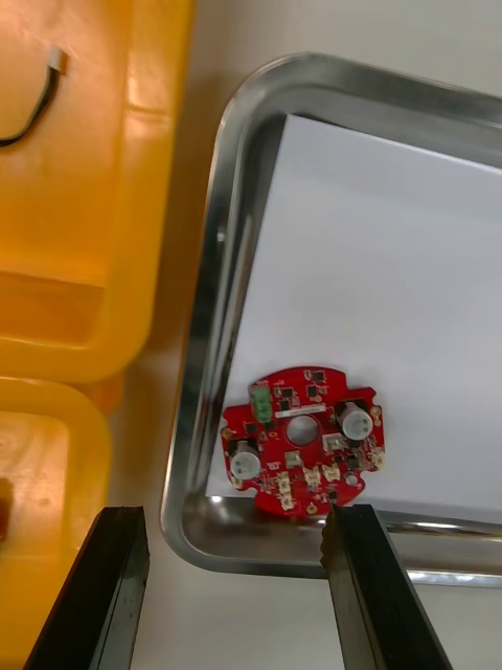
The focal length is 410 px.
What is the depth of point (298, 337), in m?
0.220
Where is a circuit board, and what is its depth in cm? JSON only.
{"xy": [297, 441], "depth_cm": 23.5}
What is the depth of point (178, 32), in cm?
11.7
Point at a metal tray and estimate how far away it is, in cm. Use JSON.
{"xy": [248, 138], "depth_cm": 16.8}
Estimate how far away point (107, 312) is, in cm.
14.1
